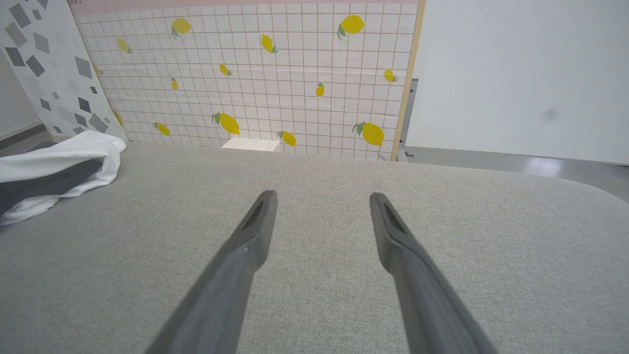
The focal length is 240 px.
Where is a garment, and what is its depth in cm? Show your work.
Position in the image: (81, 150)
Endpoints: (51, 146), (67, 197)
Apparent size = √((67 - 51)² + (197 - 146)²) = 53 px
True size ≈ 7.4 cm
Distance = focal length × true size / apparent size = 240 × 7.4 / 53 = 33.5 cm
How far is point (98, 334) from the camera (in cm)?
19.2
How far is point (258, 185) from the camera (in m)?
0.359
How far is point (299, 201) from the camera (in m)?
0.327
